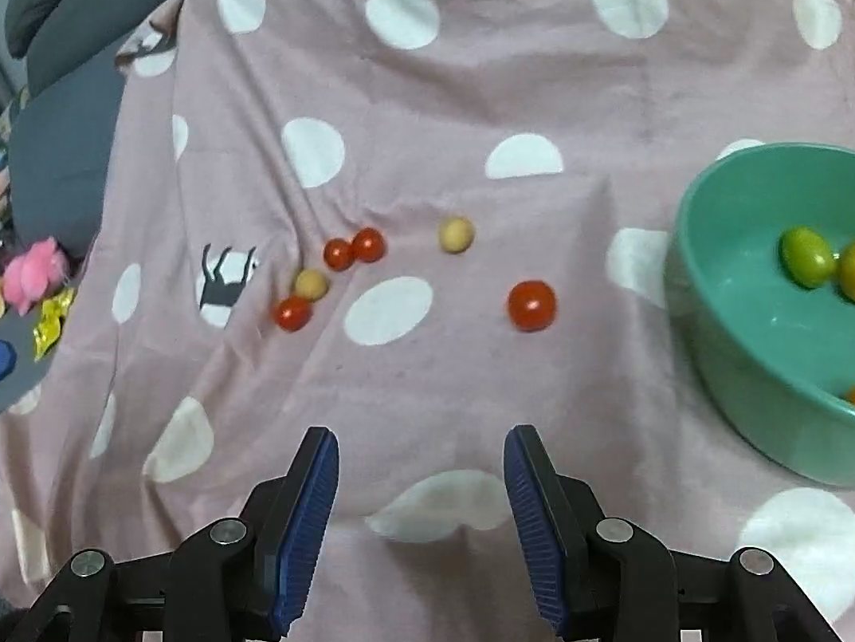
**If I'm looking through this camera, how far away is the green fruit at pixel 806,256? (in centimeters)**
23.1 centimeters, roughly.

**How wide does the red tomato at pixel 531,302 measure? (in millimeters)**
My estimate is 29 millimeters.

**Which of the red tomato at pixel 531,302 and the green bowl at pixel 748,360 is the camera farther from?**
The red tomato.

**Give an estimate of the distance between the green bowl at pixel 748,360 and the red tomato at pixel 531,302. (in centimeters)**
Around 14.8 centimeters, point to point.

